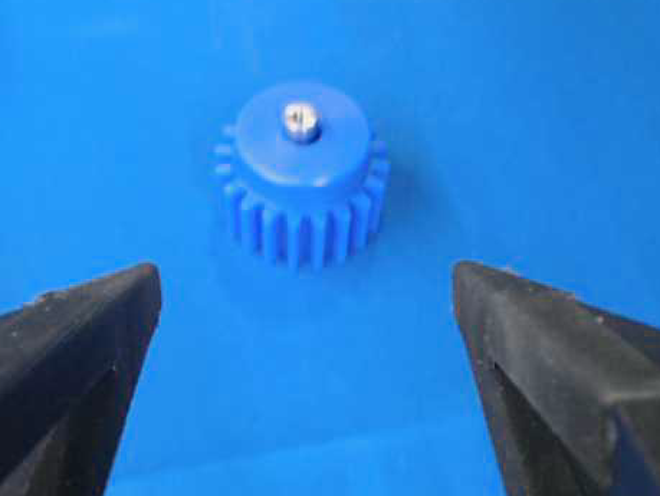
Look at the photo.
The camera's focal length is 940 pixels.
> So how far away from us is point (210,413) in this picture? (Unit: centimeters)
31.6 centimeters or so.
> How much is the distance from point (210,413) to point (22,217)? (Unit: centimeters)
That's roughly 11.1 centimeters.
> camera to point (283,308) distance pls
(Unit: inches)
Depth: 13.4 inches.
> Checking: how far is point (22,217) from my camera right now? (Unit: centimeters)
35.7 centimeters.
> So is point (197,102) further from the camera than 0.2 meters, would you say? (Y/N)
Y
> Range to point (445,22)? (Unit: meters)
0.428 meters, roughly.
